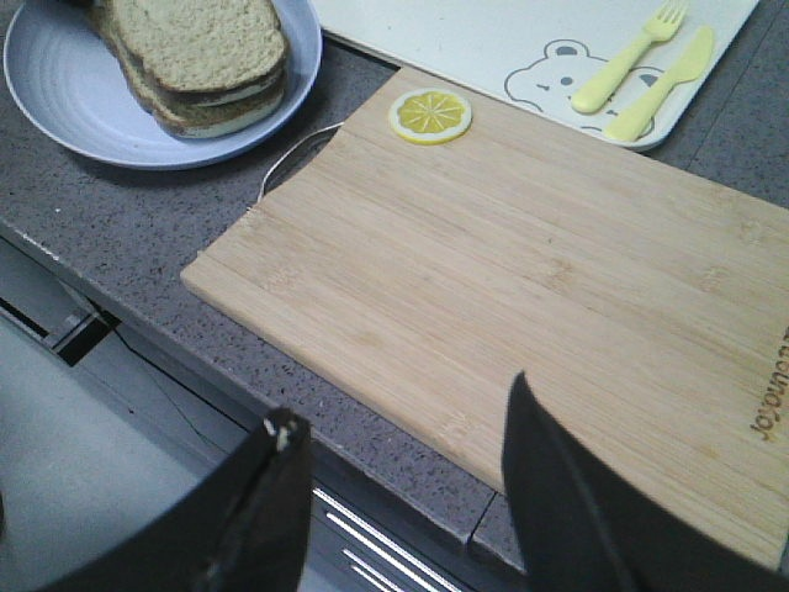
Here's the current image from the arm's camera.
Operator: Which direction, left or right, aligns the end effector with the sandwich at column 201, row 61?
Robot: left
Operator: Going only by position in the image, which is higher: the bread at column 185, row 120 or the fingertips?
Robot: the bread at column 185, row 120
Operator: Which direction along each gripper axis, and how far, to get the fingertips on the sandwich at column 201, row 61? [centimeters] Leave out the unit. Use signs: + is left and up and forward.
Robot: (13.4, 6.6, 34.4)
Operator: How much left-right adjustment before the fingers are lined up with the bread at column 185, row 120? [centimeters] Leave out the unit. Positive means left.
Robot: 14.9
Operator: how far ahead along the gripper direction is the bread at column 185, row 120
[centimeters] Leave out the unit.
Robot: 34.0
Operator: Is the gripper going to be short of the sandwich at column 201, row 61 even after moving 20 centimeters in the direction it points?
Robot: yep
